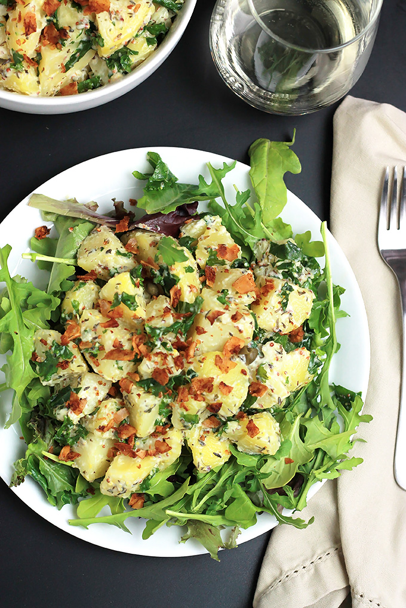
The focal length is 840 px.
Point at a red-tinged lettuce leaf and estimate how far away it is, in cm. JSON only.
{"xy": [70, 209], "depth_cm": 47.2}
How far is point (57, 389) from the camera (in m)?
0.46
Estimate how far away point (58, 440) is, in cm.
45.6
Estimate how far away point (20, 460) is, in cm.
46.0
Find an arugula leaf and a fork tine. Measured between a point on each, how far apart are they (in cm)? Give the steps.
Arugula leaf: pixel (169, 188), depth ≈ 48.1 cm
Fork tine: pixel (384, 205), depth ≈ 53.1 cm
Gap in the image plane ≈ 13.4 cm
Depth gap = 53.1 - 48.1 = 5.0 cm
Straight-line distance = √(gap in the image plane² + depth gap²) = √(13.4² + 5.0²) = 14.3 cm
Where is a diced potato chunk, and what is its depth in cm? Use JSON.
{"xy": [139, 467], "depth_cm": 43.6}
